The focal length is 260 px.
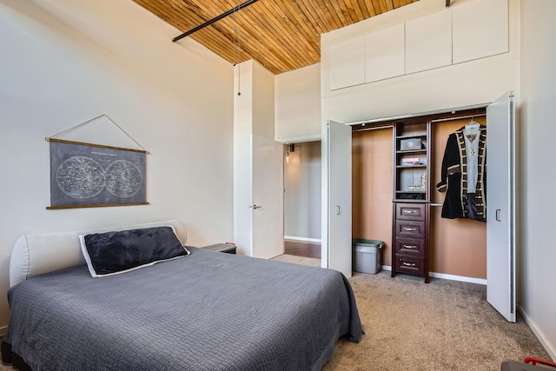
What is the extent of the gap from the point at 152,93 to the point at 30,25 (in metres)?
1.17

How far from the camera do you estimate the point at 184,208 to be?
3664 millimetres

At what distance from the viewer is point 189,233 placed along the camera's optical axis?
3.74 m

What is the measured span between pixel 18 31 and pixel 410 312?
4.50 metres

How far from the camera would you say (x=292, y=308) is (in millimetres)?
1540

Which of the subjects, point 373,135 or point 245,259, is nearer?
point 245,259

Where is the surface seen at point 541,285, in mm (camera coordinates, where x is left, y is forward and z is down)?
(-2202, 2141, 834)

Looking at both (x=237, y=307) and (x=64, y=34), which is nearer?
(x=237, y=307)

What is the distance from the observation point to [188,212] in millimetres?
3727

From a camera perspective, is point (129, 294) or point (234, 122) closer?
point (129, 294)

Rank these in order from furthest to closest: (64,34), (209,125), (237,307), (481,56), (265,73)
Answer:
(265,73) > (209,125) > (481,56) > (64,34) > (237,307)

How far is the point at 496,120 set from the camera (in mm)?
2648

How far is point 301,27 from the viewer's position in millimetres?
3688

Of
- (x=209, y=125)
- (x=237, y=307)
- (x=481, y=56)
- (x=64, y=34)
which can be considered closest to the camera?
(x=237, y=307)

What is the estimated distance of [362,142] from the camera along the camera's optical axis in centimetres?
421

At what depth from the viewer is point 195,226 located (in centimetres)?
383

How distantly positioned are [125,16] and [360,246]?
14.0 ft

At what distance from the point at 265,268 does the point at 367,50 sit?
3341mm

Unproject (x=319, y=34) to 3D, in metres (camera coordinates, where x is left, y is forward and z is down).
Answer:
(-0.63, 3.94, -2.32)

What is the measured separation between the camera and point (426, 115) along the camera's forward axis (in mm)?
3383

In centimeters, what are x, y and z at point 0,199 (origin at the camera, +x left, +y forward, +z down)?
(231, 213, 12)

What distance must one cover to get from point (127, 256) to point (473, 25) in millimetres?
4573

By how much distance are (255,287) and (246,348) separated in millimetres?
730
